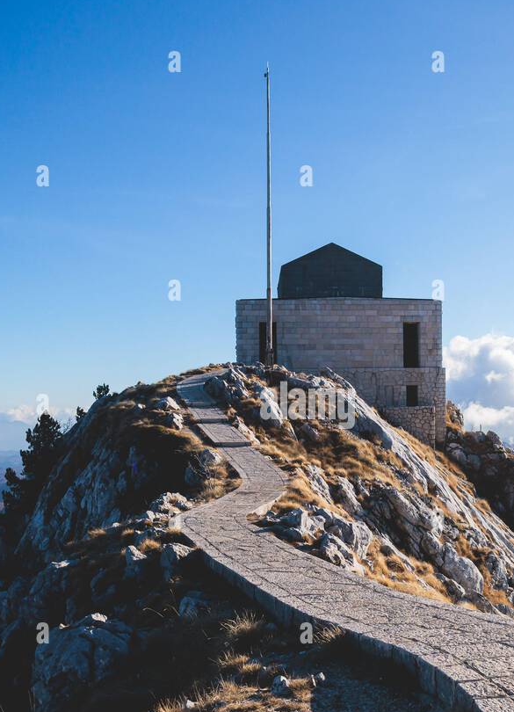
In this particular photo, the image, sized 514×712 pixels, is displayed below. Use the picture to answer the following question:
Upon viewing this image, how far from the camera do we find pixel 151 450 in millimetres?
24406

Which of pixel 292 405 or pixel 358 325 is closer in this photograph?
pixel 292 405

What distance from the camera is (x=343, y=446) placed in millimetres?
28431

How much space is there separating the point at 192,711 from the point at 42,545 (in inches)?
789

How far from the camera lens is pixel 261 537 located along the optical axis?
15.4m

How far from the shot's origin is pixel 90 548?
15.9m

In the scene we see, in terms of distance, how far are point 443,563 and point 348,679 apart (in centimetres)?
1641

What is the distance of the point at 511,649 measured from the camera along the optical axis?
8177 millimetres

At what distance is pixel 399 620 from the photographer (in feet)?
31.7

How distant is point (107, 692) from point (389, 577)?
9.17 m

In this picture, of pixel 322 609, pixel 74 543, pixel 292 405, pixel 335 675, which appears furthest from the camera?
pixel 292 405

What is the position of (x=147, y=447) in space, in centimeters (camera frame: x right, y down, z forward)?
(-395, 338, 2465)

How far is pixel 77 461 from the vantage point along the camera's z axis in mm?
29569

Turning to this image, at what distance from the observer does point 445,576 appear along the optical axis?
2254 centimetres

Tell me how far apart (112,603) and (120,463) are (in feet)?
39.5

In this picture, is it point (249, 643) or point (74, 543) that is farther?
point (74, 543)

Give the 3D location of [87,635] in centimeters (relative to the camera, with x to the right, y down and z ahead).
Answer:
(-280, 462, 1091)

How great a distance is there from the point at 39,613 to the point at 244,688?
7.39 metres

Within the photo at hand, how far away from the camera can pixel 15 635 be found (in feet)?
45.3

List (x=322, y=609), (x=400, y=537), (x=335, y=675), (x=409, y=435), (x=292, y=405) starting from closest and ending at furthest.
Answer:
1. (x=335, y=675)
2. (x=322, y=609)
3. (x=400, y=537)
4. (x=292, y=405)
5. (x=409, y=435)

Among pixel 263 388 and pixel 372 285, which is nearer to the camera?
pixel 263 388

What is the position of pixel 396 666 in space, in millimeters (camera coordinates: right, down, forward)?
(1771, 3950, 8105)

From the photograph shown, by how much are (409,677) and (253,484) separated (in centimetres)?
1381
